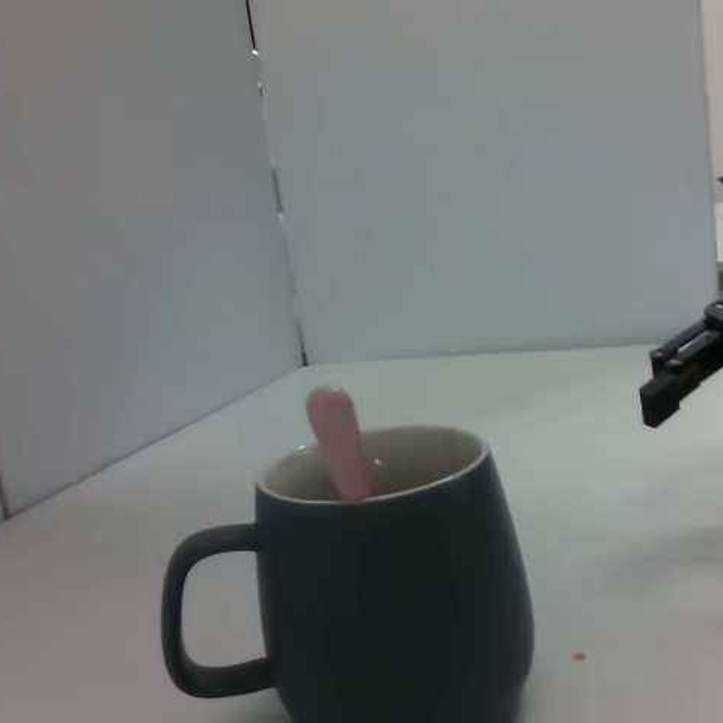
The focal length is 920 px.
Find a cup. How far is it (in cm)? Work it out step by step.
Location: (396, 604)
Endpoints: (167, 574), (524, 574)
Apparent size = 524 - 167 = 357 px
True size ~ 11.6 cm
Distance = focal length * true size / apparent size = 920 * 11.6 / 357 = 29.9 cm
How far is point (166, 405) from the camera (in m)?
0.727
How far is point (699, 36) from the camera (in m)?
0.721
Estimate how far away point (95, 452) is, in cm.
65.6
